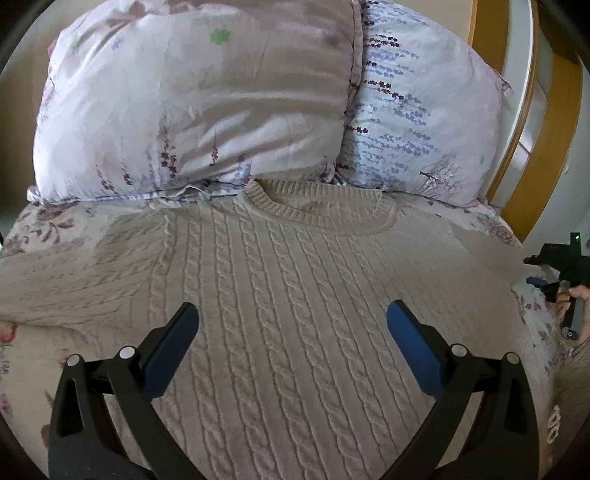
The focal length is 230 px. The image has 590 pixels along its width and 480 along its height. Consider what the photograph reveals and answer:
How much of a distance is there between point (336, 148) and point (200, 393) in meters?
0.329

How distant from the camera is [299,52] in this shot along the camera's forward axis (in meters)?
0.210

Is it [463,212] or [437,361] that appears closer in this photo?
[437,361]

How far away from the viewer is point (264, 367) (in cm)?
13.8

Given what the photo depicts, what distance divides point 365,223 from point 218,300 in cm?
21.0

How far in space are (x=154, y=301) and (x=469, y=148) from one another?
1.793ft

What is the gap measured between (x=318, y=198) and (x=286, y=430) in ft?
0.890

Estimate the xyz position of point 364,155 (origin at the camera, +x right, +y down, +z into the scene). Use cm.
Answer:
(11.3, -13.7, 33.0)

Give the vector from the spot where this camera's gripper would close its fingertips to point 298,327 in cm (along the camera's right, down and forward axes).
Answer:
(0.4, 3.1, 3.8)

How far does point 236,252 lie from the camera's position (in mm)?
216

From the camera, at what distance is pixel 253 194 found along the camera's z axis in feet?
0.913

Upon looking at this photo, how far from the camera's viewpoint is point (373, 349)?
0.523 ft

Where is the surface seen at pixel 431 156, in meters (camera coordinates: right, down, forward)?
(0.248, -0.153, 0.331)

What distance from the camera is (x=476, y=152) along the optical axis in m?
0.327

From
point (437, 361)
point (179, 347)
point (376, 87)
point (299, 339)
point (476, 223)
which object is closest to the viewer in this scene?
point (437, 361)

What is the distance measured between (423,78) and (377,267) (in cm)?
32.6

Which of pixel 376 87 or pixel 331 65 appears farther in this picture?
pixel 376 87

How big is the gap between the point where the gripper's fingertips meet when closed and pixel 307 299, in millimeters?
61

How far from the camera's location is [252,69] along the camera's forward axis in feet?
0.652

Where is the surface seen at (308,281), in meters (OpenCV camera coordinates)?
(0.013, 0.036, 0.203)

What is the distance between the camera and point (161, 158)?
0.221 metres

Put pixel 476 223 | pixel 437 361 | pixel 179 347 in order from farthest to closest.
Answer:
pixel 476 223 → pixel 179 347 → pixel 437 361

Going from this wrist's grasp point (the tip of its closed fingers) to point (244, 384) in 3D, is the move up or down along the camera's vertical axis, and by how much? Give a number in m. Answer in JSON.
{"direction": "down", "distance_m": 0.060}

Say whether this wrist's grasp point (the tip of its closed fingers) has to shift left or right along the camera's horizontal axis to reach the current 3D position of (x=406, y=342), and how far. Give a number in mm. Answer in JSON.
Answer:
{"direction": "right", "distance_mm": 50}

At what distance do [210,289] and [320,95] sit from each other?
0.271 meters

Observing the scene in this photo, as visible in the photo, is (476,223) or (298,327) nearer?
(298,327)

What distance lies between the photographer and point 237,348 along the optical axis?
0.478ft
